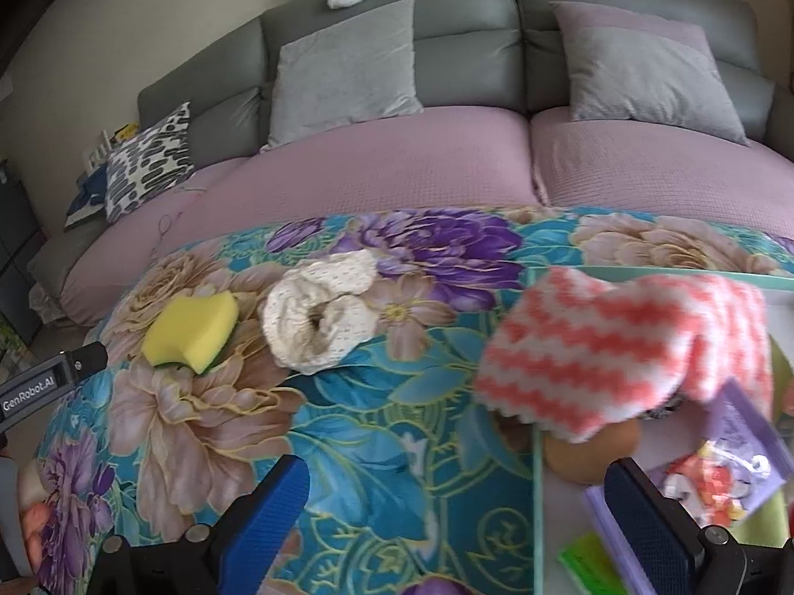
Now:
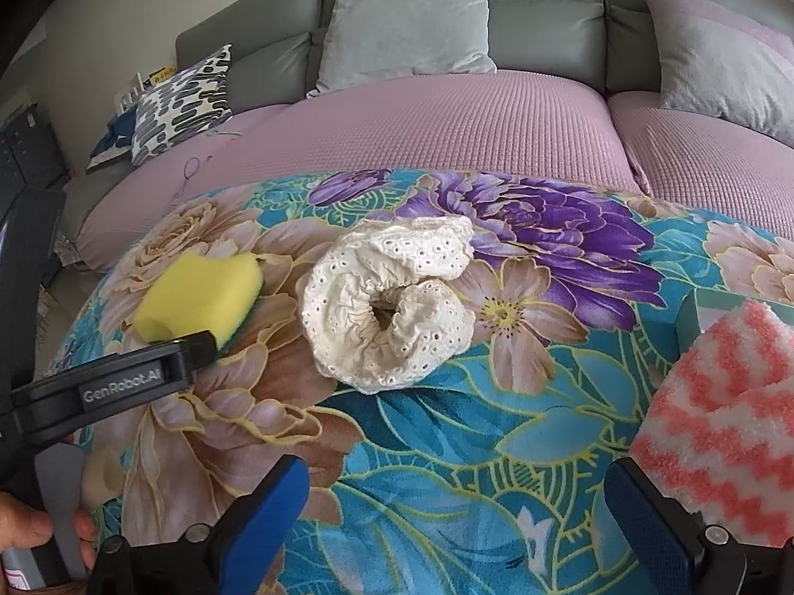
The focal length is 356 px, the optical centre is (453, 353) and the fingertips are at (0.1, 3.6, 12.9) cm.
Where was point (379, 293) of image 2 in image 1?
[313, 308]
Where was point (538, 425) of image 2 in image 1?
[418, 380]
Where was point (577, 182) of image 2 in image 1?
[475, 205]
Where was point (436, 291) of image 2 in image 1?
[348, 301]
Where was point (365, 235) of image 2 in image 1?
[298, 270]
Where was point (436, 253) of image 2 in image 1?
[345, 277]
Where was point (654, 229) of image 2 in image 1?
[525, 232]
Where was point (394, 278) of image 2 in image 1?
[320, 296]
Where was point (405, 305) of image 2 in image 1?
[328, 313]
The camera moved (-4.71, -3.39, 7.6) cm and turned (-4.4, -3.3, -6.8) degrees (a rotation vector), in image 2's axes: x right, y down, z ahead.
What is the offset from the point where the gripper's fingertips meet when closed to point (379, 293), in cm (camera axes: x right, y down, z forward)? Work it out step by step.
Match in image 1: (313, 308)
Lens distortion: too large to triangulate
Depth ≈ 17.3 cm
Right of the camera = (x − centre x) × depth / focal length = (379 − 453) × 17.3 / 356 = -3.6 cm
Down from the camera = (y − centre y) × depth / focal length = (293 − 353) × 17.3 / 356 = -2.9 cm
From the fingertips = (right, down, depth) − fingertips = (-3.6, -2.9, 17.3) − (0.1, 3.6, 12.9) = (-3.7, -6.5, 4.4) cm
Between the fingers? no
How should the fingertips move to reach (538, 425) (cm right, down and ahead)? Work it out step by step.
Match in image 1: (418, 380)
Lens distortion: small
With the camera's turn undone = (418, 380) rotated by (4.4, 3.3, 6.8) degrees = (437, 350)
Parallax in x = 437 − 538 = -101 px
Pixels from centre = 437 − 453 = -16 px
Depth = (focal length × move right − pixels from centre × move ahead) / parallax = (356 × (-4.71) − (-16) × 7.6) / (-101) = (-1676.76 − (-121.6)) / (-101) = -1555.16 / (-101) = 15.4 cm
Right of the camera = (x − centre x) × depth / focal length = (538 − 453) × 15.4 / 356 = 3.7 cm
Down from the camera = (y − centre y) × depth / focal length = (425 − 353) × 15.4 / 356 = 3.1 cm
From the fingertips = (right, down, depth) − fingertips = (3.7, 3.1, 15.4) − (0.1, 3.6, 12.9) = (3.6, -0.5, 2.5) cm
Between the fingers? no
